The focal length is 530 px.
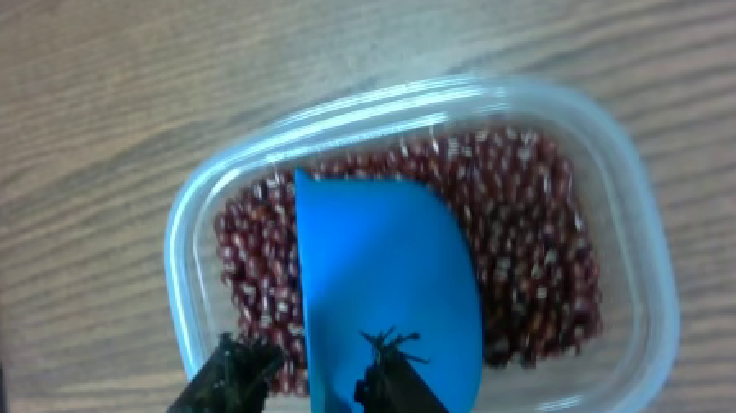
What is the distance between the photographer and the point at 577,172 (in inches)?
7.49

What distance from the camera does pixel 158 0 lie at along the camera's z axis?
252mm

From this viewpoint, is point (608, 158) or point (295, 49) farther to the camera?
point (295, 49)

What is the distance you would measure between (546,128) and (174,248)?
13.4 cm

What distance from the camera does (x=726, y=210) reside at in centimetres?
22.7

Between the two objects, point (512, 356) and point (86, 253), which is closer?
point (512, 356)

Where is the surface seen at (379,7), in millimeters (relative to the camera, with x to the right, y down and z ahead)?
(5, -91, 239)

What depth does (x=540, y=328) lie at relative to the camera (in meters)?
0.20

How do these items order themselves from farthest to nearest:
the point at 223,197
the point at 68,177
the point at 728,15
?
1. the point at 68,177
2. the point at 728,15
3. the point at 223,197

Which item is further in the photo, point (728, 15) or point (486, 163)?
point (728, 15)

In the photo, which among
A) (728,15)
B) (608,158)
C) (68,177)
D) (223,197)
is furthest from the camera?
(68,177)

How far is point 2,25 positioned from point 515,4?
10.38 inches

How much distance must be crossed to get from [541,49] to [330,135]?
0.368 ft

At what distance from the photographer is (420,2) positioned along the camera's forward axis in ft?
0.78

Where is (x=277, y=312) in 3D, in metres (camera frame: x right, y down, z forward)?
(-0.034, 0.039, 0.198)

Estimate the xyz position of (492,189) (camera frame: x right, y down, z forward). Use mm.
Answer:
(46, -7, 202)

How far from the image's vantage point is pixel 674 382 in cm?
23.3

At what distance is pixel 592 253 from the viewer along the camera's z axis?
193 mm

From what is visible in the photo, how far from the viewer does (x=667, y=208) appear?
0.23 meters

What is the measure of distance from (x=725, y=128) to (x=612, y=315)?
10.0 centimetres

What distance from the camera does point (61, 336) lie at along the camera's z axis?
0.27m

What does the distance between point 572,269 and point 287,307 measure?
4.03 inches

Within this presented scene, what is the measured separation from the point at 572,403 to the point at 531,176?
0.246 ft
